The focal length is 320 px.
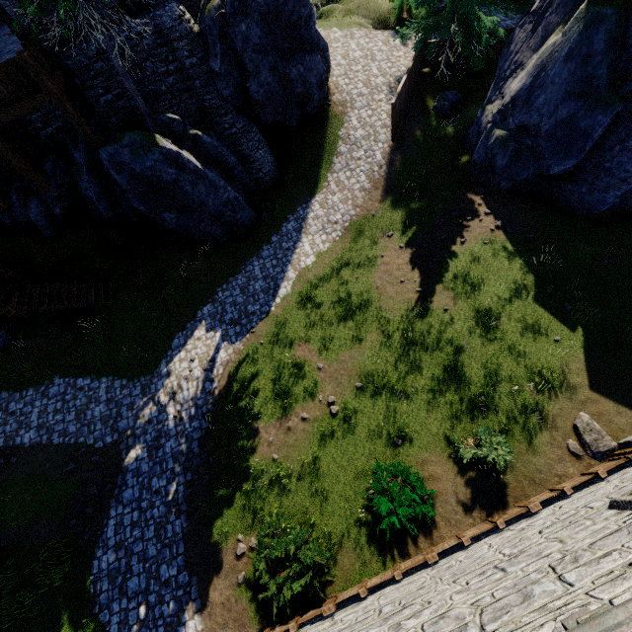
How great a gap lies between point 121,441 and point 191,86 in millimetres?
16099

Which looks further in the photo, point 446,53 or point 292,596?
point 446,53

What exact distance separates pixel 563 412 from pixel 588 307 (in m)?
4.14

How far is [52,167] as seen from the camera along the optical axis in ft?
48.4

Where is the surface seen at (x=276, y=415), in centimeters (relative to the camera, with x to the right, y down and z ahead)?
(-153, 380, 1210)

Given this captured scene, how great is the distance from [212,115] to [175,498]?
17.0 meters

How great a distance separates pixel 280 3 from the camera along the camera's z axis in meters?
12.6

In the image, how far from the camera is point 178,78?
571 inches

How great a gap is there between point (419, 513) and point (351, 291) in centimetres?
855

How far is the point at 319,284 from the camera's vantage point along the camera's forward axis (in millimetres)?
14680

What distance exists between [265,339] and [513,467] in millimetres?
9938

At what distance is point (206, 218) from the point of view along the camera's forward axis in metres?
15.9

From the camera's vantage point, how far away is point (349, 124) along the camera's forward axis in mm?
17672

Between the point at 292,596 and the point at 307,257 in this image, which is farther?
the point at 307,257

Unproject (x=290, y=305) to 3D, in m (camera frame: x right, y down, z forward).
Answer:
(-1.15, -0.47, 14.45)

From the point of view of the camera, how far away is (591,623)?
7.27ft

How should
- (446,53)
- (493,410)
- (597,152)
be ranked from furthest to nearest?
(446,53) → (597,152) → (493,410)

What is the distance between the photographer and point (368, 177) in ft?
54.2

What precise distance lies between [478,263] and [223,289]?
1172 cm

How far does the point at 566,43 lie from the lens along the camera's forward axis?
37.2ft

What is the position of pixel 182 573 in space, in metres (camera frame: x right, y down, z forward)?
(-4.33, 8.32, 10.22)

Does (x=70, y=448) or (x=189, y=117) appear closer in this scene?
(x=70, y=448)

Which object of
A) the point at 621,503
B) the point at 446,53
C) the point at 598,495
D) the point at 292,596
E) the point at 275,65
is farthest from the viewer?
the point at 446,53
